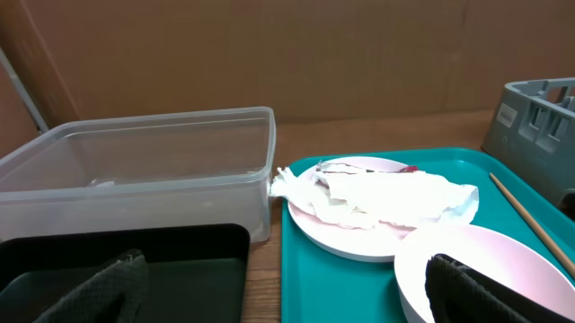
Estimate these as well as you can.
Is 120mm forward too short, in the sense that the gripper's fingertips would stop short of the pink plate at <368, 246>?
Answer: Yes.
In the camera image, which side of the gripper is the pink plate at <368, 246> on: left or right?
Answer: Right.
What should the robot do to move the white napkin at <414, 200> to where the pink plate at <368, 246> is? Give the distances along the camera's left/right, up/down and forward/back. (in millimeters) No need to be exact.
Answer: Left by 53mm; down by 45mm; back by 14mm.
